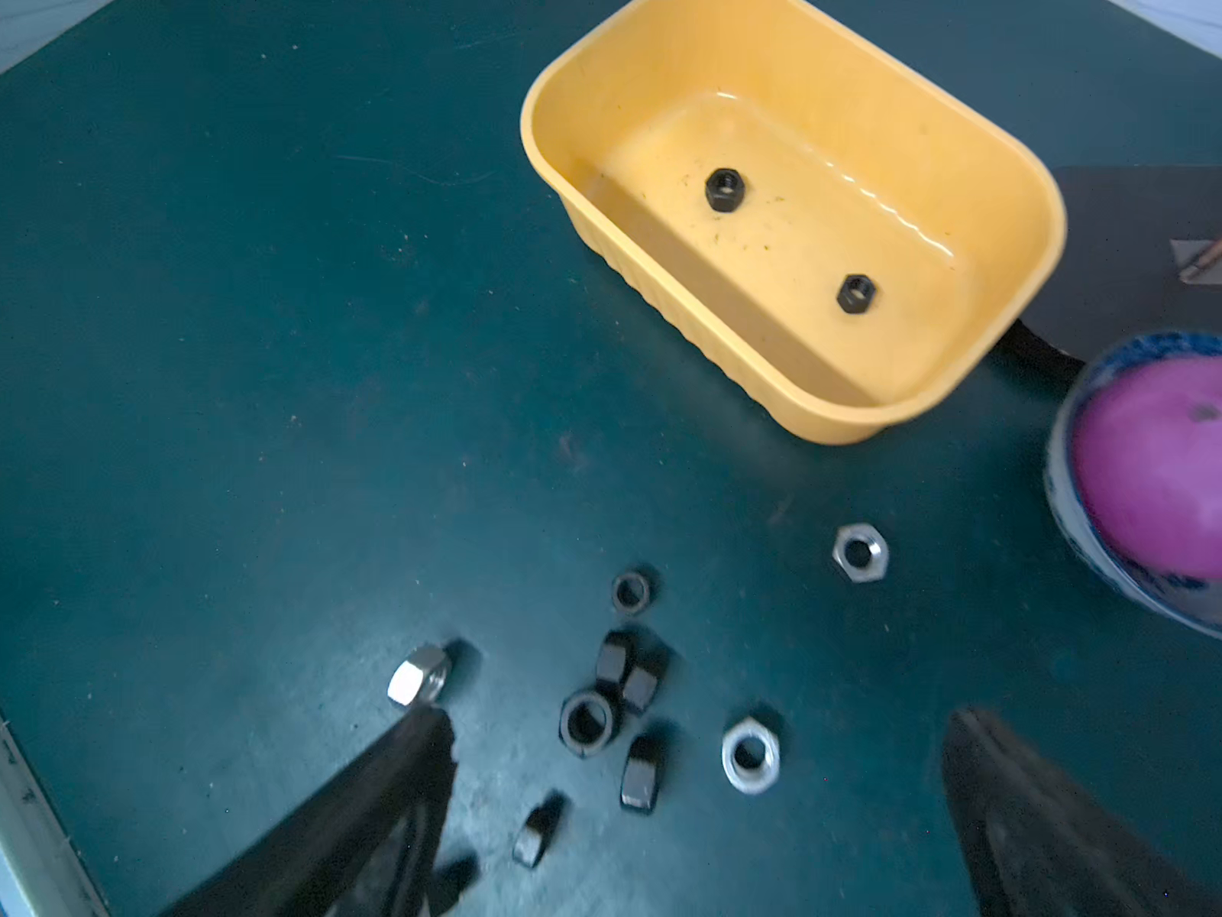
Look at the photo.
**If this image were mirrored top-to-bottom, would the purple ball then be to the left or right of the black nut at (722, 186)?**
right

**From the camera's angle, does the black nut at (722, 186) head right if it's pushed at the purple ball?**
yes

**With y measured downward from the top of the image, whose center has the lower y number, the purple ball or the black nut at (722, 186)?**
the black nut

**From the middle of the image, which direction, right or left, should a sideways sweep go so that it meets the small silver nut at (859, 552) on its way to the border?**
right

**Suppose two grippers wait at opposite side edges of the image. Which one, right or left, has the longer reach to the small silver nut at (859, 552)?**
left

